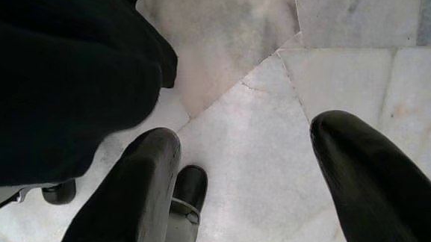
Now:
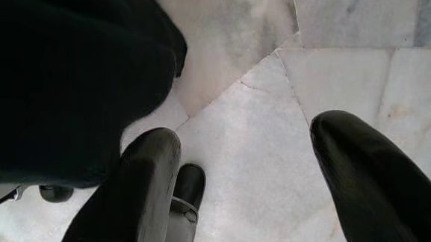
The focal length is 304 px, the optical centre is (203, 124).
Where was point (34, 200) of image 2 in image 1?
[37, 202]
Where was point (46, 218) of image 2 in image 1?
[49, 220]
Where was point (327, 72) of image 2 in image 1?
[329, 72]
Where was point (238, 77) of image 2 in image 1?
[240, 78]
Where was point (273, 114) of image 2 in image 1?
[274, 115]
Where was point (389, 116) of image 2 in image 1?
[392, 116]
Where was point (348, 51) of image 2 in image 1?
[350, 50]
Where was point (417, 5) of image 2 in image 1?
[419, 4]
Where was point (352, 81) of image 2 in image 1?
[355, 81]
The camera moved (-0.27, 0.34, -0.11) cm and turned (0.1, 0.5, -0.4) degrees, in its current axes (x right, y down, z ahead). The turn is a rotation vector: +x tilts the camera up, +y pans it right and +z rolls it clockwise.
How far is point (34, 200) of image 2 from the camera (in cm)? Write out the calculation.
Match in image 1: (37, 202)
Lens distortion: small
Without the rotation = (37, 202) rotated by (-0.1, -0.5, 0.4) degrees = (33, 202)
Shift in y = 202 - 200 = 2 px, too small to triangulate
Estimated depth ≈ 65.4 cm
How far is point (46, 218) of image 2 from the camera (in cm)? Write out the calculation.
Match in image 1: (49, 220)
Lens distortion: small
Without the rotation = (49, 220) rotated by (-0.1, -0.5, 0.4) degrees = (45, 220)
Shift in y = 220 - 218 = 2 px, too small to triangulate
Estimated depth ≈ 65.9 cm
